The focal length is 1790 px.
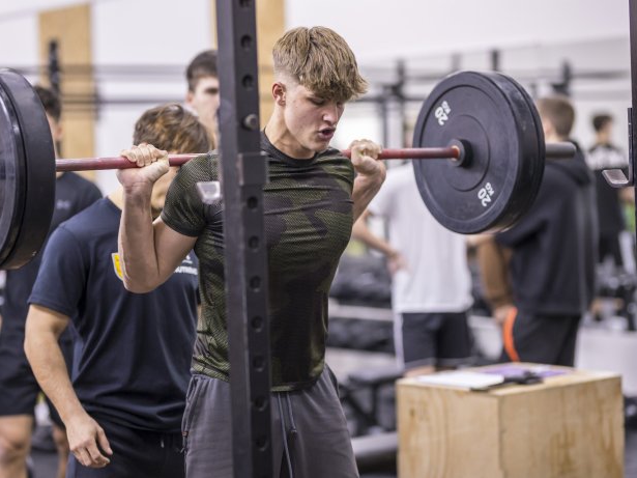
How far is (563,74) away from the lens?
1188 cm

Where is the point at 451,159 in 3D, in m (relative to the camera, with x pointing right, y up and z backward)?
(0.32, 0.19, -4.36)

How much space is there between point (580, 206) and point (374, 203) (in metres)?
1.08

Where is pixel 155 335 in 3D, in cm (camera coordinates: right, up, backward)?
(-38, -23, -421)

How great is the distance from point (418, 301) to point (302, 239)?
14.5ft

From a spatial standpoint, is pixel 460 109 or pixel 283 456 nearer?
pixel 283 456

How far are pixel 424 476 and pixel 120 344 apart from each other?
5.79 ft

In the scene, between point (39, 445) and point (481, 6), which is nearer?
point (39, 445)

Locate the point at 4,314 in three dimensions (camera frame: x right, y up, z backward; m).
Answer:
(-1.00, -0.24, -5.71)

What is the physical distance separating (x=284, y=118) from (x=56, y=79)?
605 centimetres

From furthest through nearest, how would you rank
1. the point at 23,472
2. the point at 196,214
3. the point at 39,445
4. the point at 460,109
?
the point at 39,445 → the point at 23,472 → the point at 460,109 → the point at 196,214

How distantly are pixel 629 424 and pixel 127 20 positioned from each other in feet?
28.3

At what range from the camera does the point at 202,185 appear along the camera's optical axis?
2.81 meters

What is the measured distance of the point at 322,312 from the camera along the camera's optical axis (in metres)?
3.55

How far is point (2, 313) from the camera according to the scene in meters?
5.74

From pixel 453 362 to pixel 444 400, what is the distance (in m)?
2.35

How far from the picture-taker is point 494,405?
5.30 metres

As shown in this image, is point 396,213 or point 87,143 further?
point 87,143

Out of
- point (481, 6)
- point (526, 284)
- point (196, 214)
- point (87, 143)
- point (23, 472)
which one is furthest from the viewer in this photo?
point (87, 143)

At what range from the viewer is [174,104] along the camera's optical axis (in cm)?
428

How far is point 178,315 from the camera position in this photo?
4.29 meters

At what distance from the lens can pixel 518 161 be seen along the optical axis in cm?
407

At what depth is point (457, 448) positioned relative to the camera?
5.46 meters
